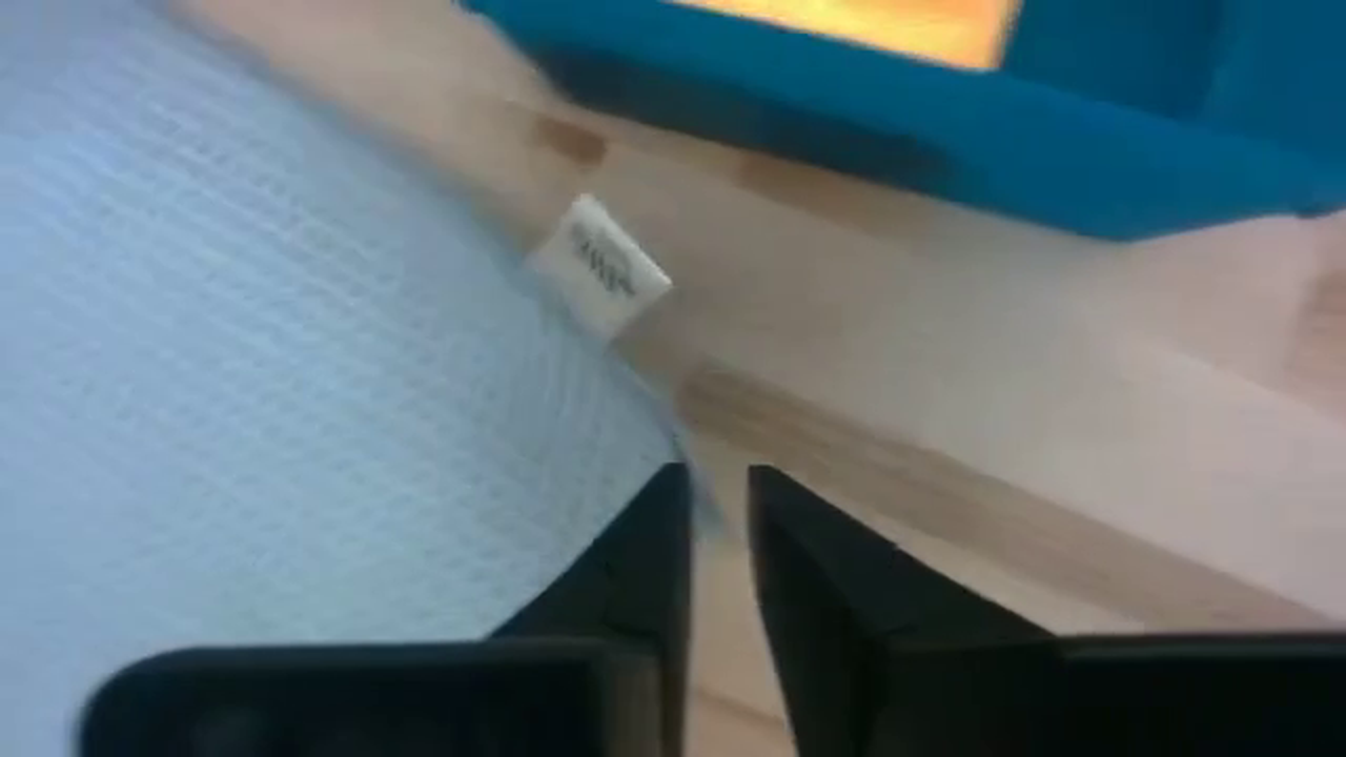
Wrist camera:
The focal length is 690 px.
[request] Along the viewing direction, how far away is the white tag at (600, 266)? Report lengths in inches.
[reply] 7.1in
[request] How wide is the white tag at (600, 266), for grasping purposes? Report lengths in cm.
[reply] 3.3cm
